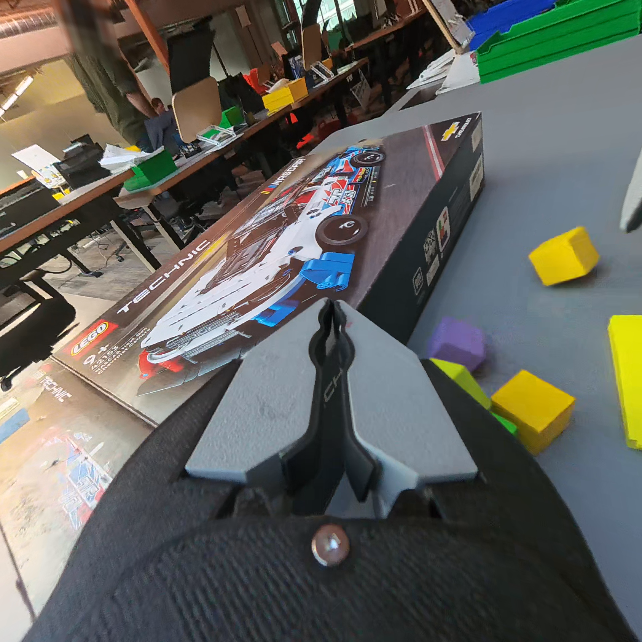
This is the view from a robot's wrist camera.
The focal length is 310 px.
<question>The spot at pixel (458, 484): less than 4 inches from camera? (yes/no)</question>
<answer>Yes.</answer>
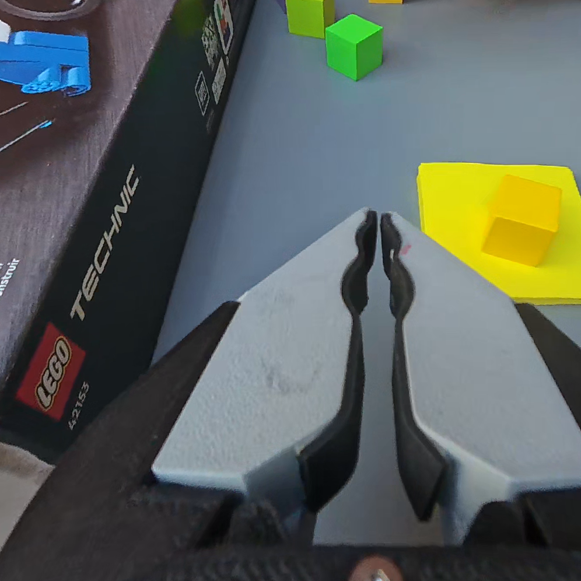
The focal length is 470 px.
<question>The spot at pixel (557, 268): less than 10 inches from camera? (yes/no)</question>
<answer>Yes.</answer>
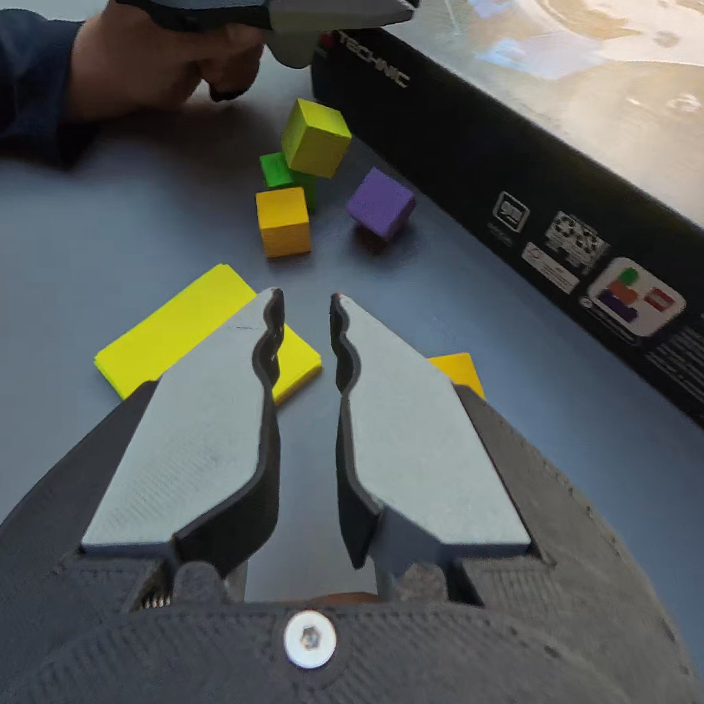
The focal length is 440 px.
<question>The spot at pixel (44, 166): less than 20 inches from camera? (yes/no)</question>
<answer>Yes.</answer>
